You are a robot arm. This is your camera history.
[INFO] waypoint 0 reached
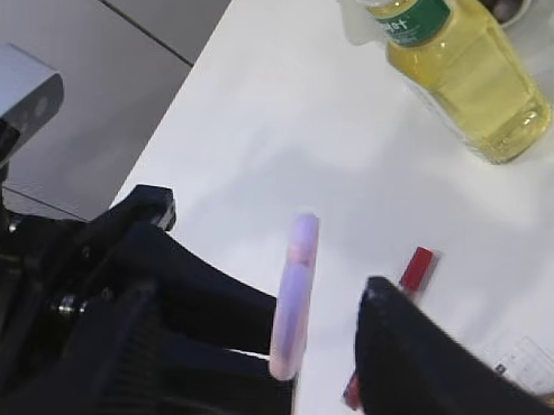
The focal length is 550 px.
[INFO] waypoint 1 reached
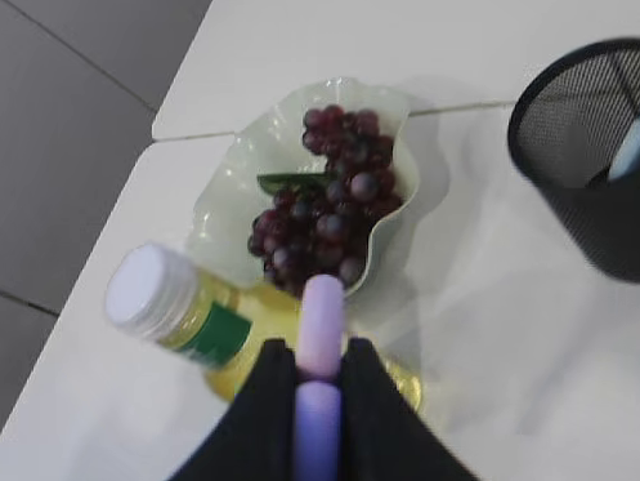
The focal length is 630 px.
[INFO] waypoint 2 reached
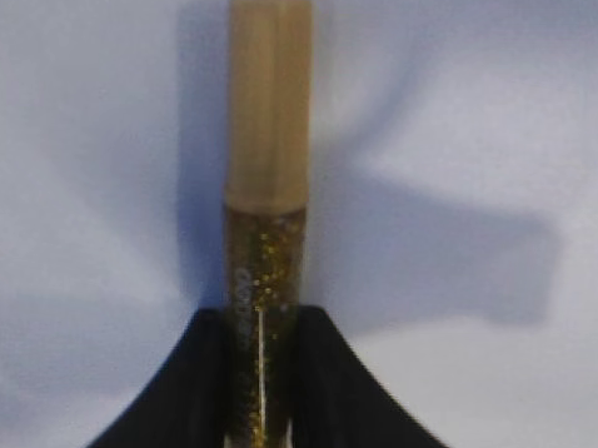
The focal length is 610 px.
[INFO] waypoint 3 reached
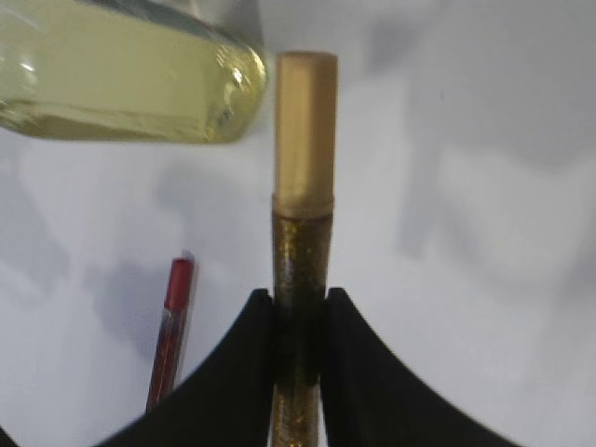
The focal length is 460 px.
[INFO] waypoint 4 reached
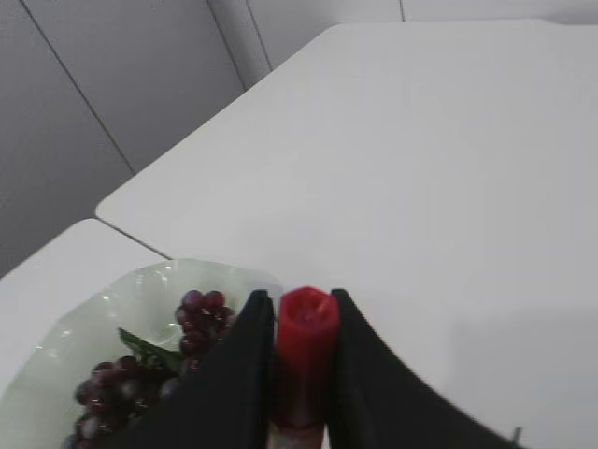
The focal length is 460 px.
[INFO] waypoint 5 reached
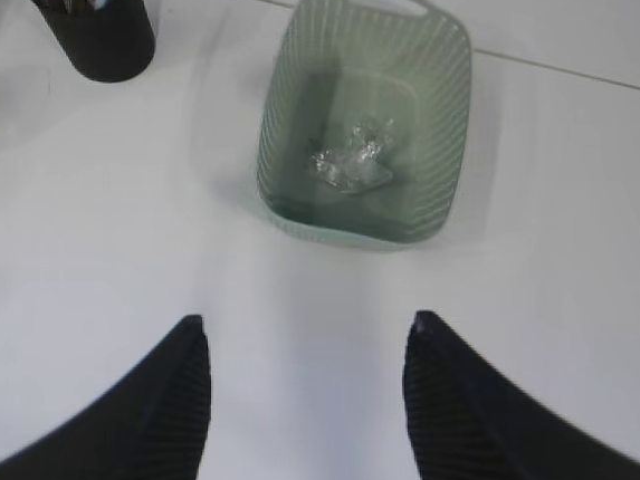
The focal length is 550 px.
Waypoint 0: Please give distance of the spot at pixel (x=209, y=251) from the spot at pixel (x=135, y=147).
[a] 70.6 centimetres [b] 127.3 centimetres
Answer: a
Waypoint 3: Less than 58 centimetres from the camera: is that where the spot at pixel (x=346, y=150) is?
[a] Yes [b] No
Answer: a
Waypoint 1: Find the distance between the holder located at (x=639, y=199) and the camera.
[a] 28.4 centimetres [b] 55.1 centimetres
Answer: a
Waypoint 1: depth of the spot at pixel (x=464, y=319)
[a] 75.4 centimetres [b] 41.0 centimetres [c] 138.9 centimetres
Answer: b
